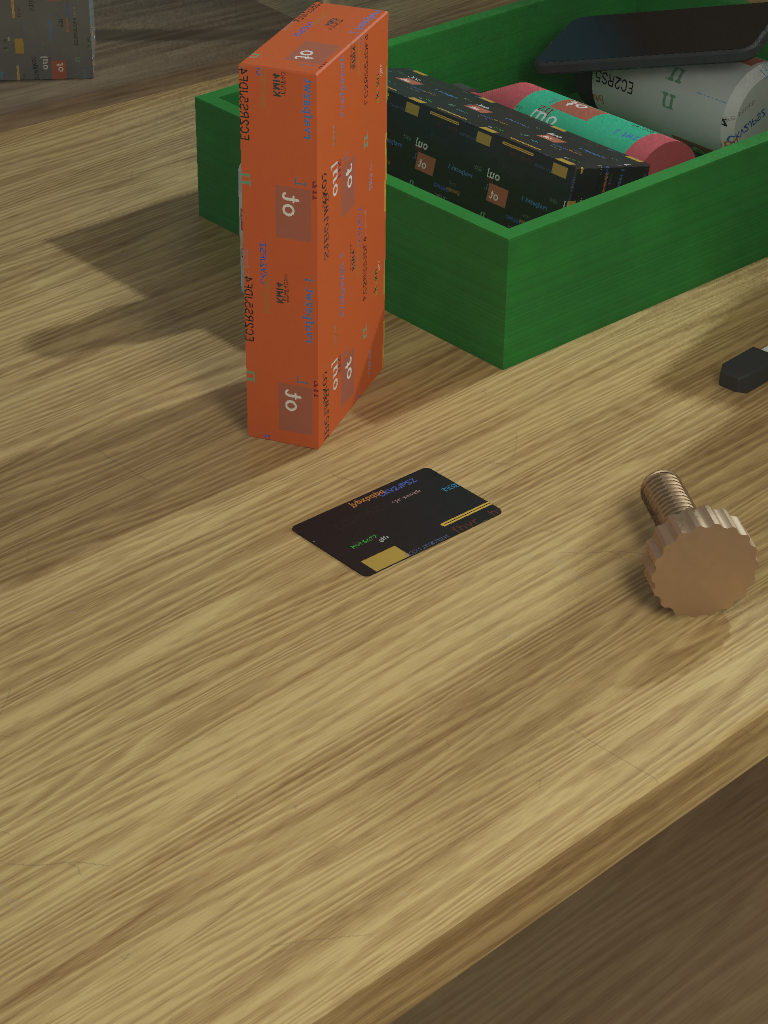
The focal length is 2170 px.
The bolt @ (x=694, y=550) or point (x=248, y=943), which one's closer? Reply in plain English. That's point (x=248, y=943).
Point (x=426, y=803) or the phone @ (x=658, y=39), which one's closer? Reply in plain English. That's point (x=426, y=803).
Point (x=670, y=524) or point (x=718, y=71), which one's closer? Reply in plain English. That's point (x=670, y=524).
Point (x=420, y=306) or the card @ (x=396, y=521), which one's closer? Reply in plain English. That's the card @ (x=396, y=521).
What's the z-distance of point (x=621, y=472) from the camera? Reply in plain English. The camera is 1.052 m from point (x=621, y=472).
